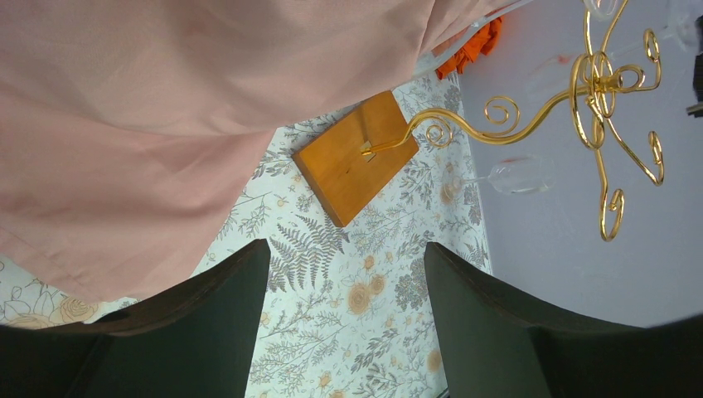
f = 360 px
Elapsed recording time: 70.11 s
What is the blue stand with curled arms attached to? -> The stand is gold, not blue; it's attached to a square wooden base.
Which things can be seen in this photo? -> Pink cloth, gold rack with wooden base, clear glasses, orange cloth, floral surface, dark gripper fingers
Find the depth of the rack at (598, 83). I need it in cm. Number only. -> 29.3
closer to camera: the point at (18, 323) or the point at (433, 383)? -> point at (18, 323)
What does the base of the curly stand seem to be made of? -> The base seems to be made of wood.
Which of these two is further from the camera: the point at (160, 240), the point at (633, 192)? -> point at (633, 192)
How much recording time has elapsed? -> 70.11 s
